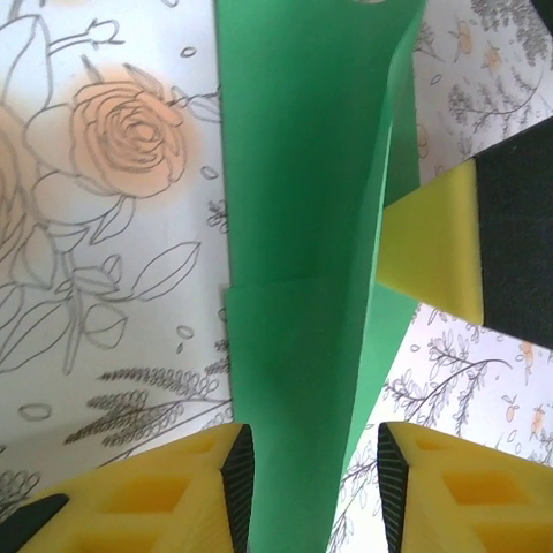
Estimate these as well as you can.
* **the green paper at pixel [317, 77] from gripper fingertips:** 0.103 m
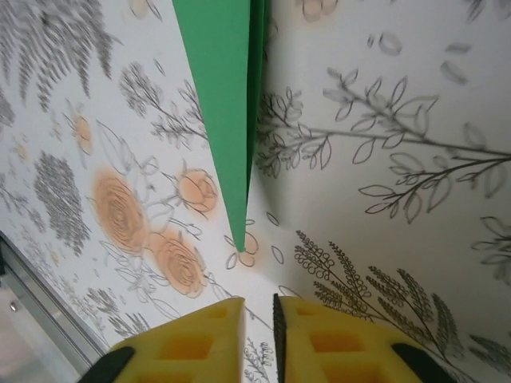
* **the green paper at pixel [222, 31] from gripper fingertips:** 0.078 m
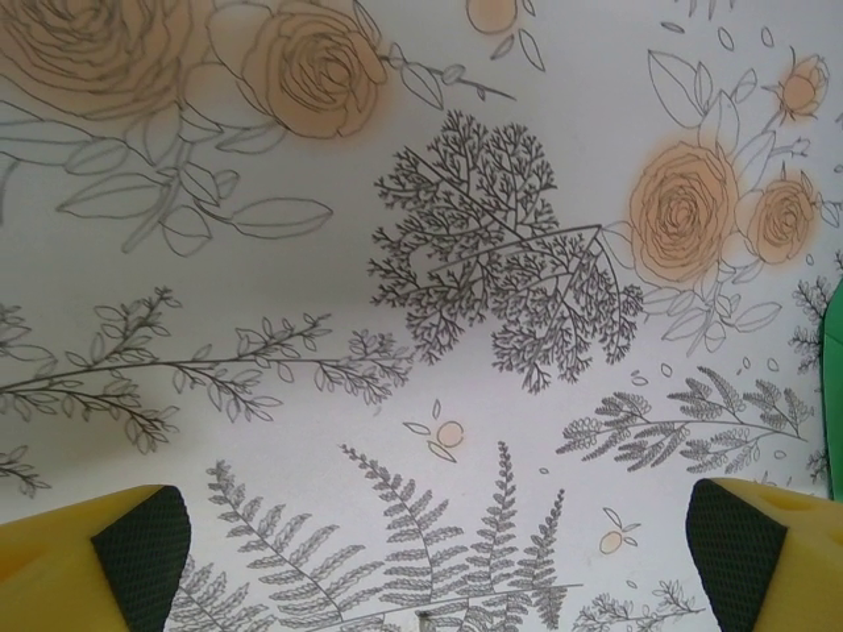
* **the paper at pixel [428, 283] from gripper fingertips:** 0.051 m
